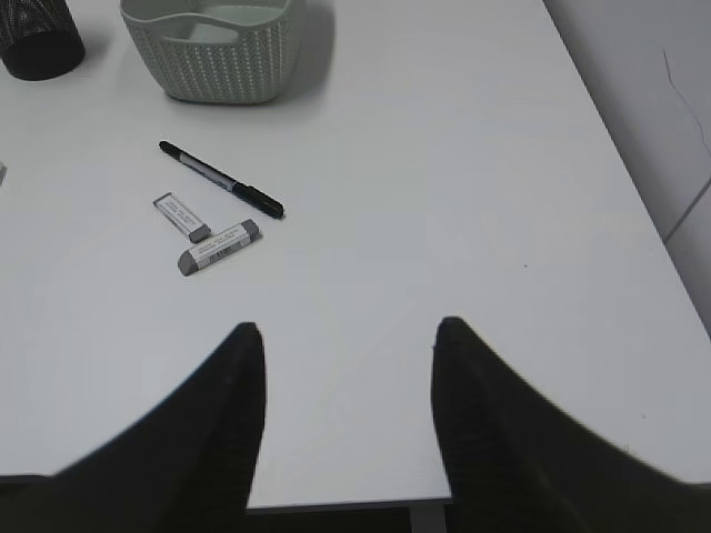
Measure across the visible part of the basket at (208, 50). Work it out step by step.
Physical size ≈ 13.9 cm
Edges: (139, 52), (298, 52)
Size in pixels = 298 - 139 = 159 px
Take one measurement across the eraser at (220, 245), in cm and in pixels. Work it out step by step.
Physical size ≈ 6.5 cm
Edges: (178, 267), (257, 227)
Size in pixels = sqrt((257 - 178)^2 + (267 - 227)^2) = 89 px
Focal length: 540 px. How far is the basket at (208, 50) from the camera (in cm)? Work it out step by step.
Depth = focal length * physical size / size in pixels = 540 * 13.9 / 159 = 47.2 cm
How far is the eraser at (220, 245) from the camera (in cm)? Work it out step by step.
Depth = focal length * physical size / size in pixels = 540 * 6.5 / 89 = 39.4 cm
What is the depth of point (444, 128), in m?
0.509
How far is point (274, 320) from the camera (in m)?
0.384
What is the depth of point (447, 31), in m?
0.604
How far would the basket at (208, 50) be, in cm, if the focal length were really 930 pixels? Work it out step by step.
Depth = focal length * physical size / size in pixels = 930 * 13.9 / 159 = 81.3 cm
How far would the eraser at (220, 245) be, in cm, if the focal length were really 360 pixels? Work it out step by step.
Depth = focal length * physical size / size in pixels = 360 * 6.5 / 89 = 26.3 cm
